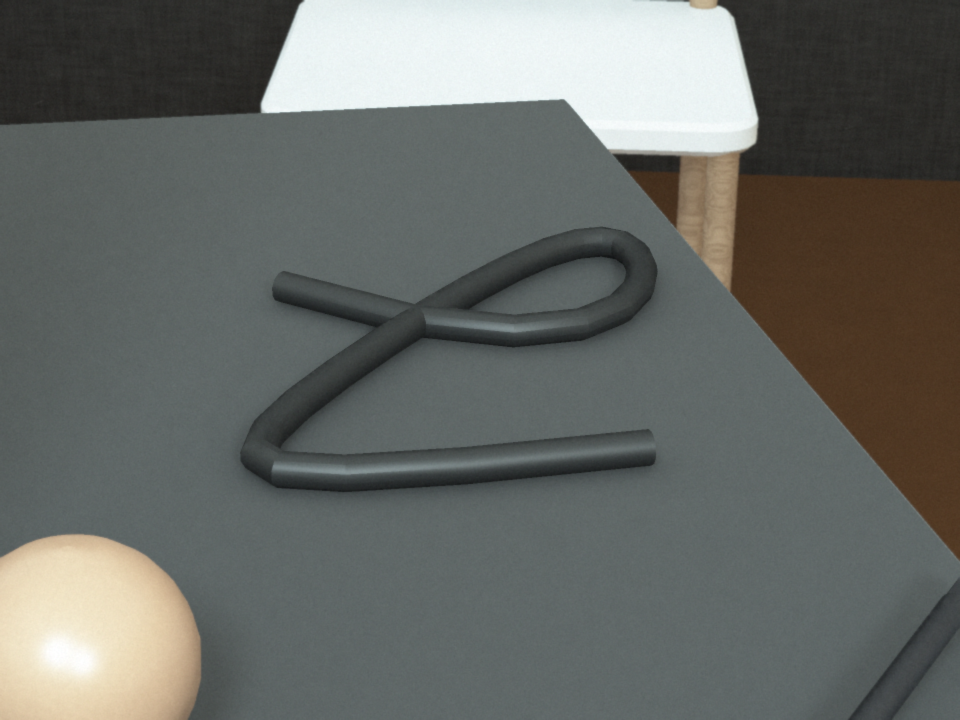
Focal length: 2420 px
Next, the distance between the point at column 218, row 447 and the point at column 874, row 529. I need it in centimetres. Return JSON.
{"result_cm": 11.6}
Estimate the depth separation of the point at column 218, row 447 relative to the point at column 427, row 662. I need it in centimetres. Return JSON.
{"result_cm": 6.7}
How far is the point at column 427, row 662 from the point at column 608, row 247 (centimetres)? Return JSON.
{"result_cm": 17.3}
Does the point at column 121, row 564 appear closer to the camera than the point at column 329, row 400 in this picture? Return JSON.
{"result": true}
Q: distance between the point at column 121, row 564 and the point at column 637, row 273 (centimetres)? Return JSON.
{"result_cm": 19.8}
